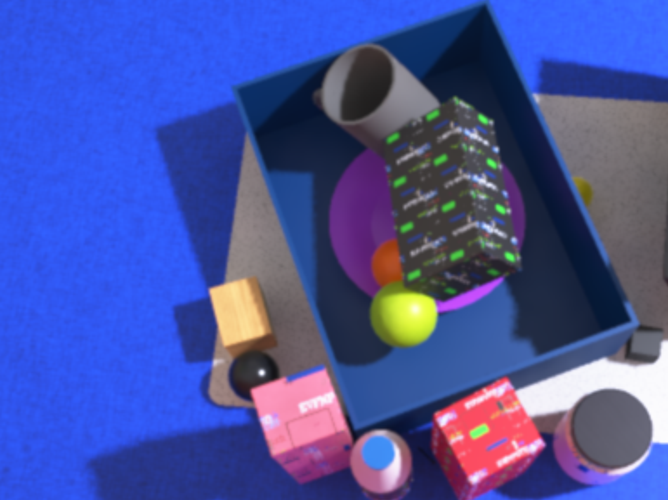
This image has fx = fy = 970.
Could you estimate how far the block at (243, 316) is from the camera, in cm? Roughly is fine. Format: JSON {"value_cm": 105}
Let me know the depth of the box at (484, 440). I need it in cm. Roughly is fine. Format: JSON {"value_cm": 84}
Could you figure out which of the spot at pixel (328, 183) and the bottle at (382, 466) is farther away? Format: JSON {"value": "spot at pixel (328, 183)"}
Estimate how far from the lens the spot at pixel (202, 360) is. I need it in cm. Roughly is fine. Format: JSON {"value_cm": 110}
